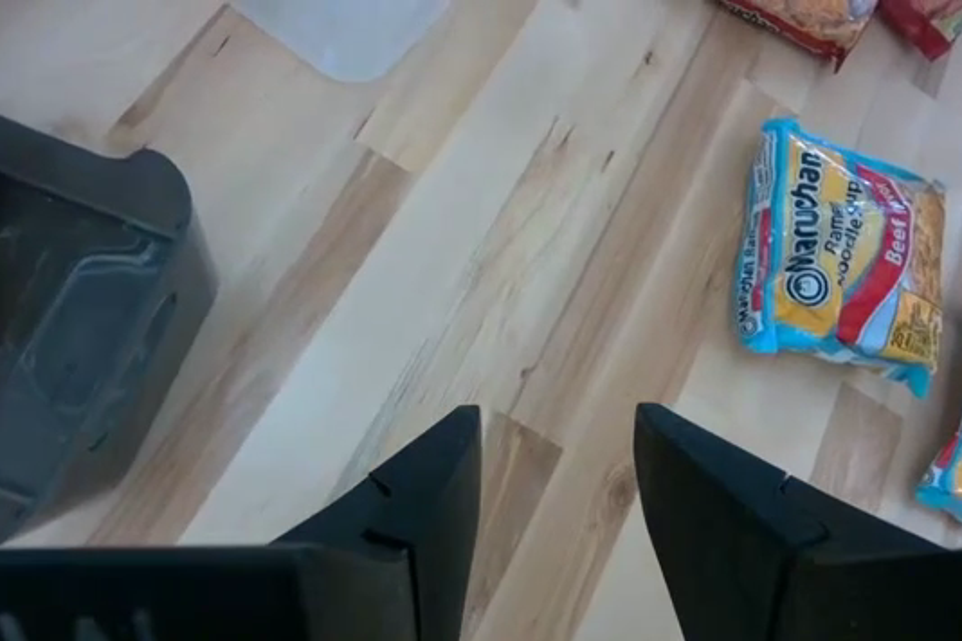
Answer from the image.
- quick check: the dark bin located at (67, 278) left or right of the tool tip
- Left.
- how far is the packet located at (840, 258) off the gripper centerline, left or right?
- 16.7 cm to the right.
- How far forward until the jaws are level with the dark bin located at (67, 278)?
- 14.9 cm.
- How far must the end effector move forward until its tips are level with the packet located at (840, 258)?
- 20.3 cm.
